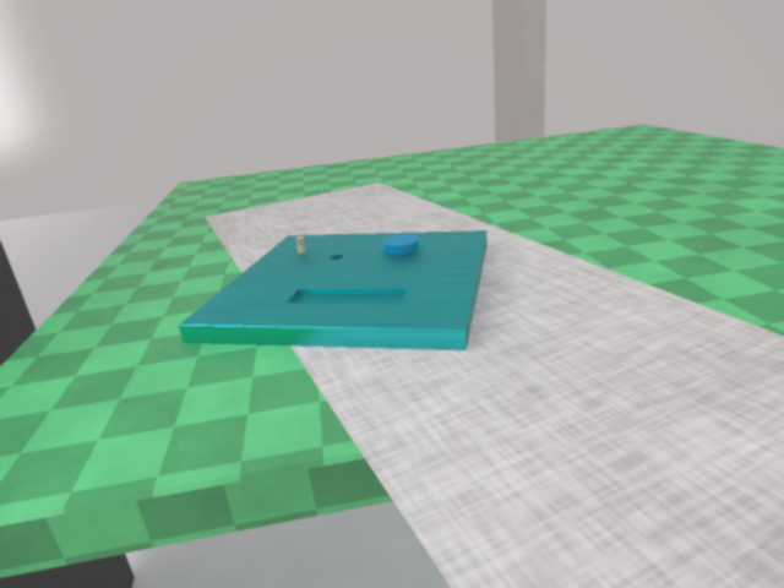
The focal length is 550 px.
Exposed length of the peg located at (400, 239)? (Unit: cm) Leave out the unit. 0.7
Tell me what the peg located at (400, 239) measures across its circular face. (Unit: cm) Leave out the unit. 2.8
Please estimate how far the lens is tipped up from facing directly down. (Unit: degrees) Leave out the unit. 67
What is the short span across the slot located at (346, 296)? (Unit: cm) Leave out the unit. 2.3
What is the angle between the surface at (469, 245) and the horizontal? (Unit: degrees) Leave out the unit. 0
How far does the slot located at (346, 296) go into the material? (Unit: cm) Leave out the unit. 0.4
